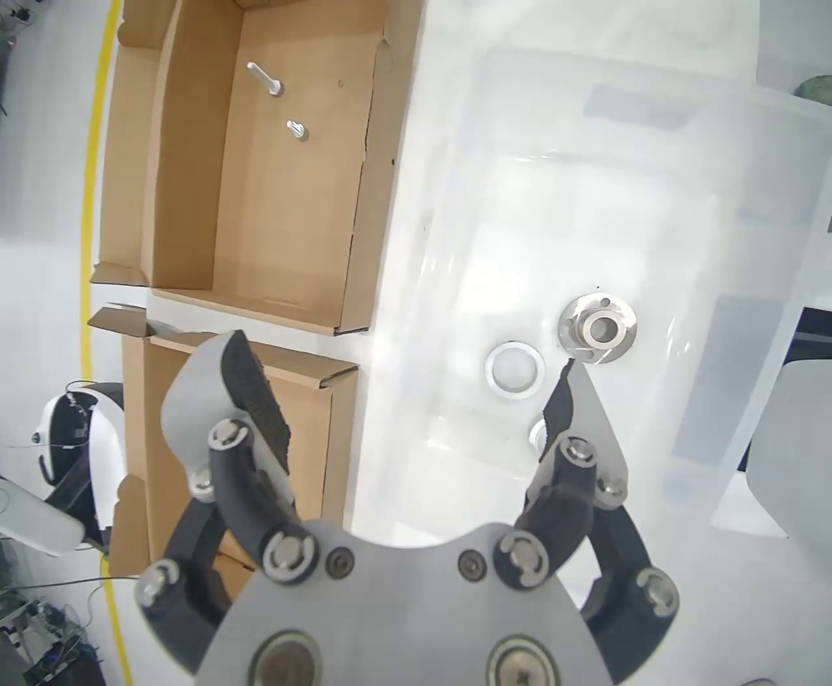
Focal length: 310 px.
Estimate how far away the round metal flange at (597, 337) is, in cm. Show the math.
Real size ≈ 5.6 cm
Edges: (597, 293), (597, 363)
Size in pixels = 363 - 293 = 70 px
Depth = focal length × real size / size in pixels = 310 × 5.6 / 70 = 24.8 cm
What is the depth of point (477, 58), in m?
0.25
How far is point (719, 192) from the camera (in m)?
0.21
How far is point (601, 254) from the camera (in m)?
0.24
